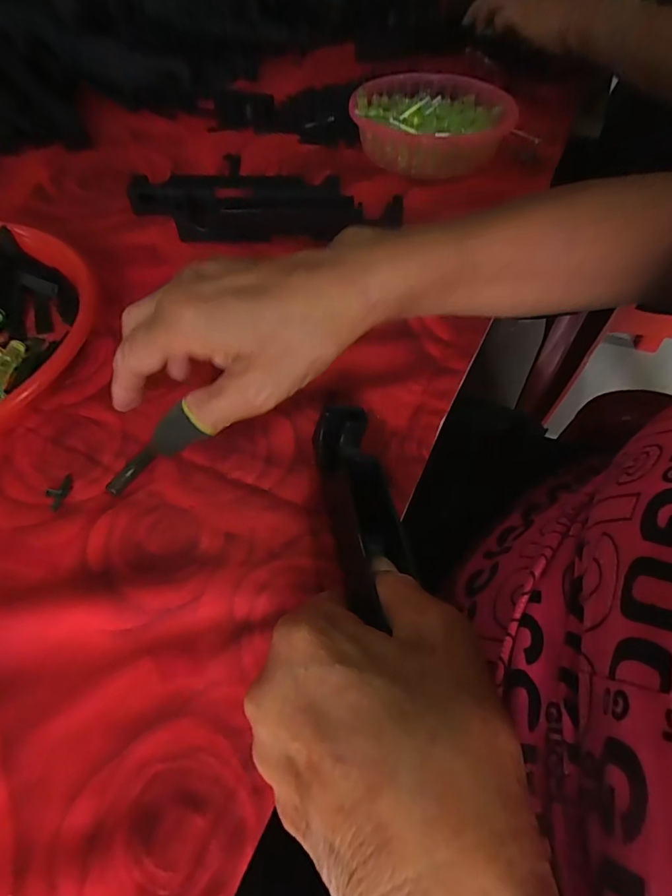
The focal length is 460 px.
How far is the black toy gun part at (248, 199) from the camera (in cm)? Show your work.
Endpoints: (128, 199), (403, 199)
Actual size ≈ 25.0 cm
Size in the image = 403 - 128 = 275 px
Distance = focal length × actual size / size in the image = 460 × 25.0 / 275 = 41.8 cm
